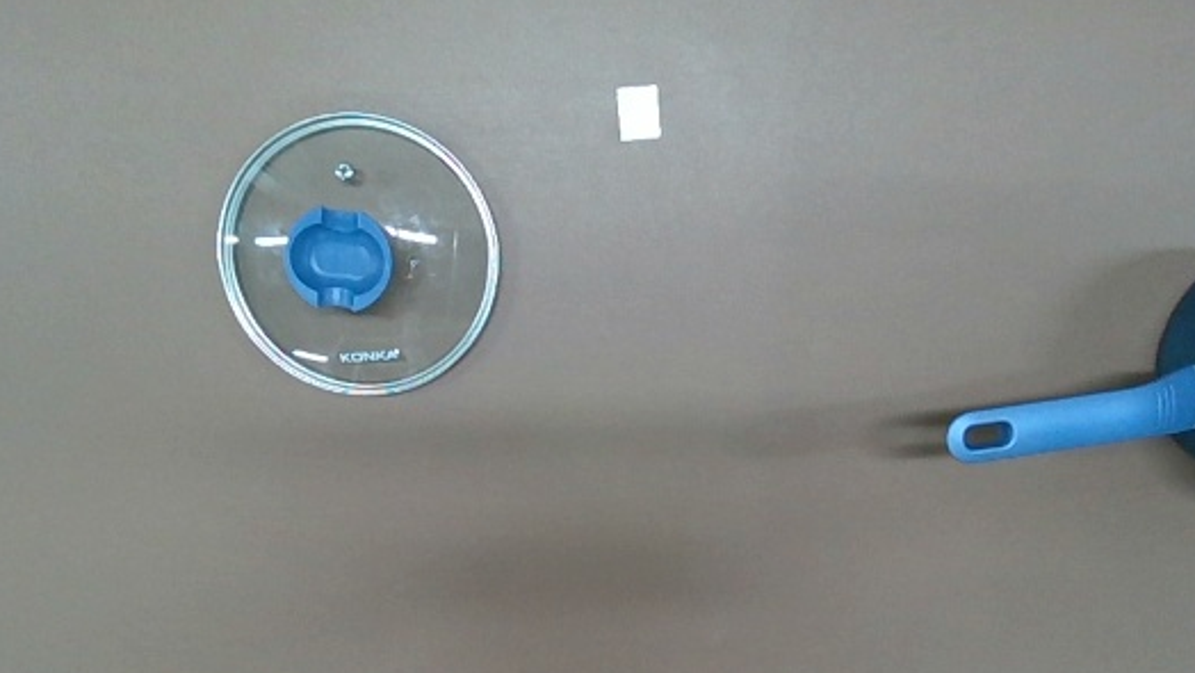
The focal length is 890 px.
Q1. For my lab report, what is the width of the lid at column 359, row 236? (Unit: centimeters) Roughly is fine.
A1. 17 cm

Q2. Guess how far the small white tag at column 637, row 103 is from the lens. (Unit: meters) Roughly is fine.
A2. 0.54 m

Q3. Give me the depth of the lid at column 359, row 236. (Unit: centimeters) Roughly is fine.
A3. 51 cm

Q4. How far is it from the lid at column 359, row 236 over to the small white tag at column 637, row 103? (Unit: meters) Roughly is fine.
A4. 0.19 m

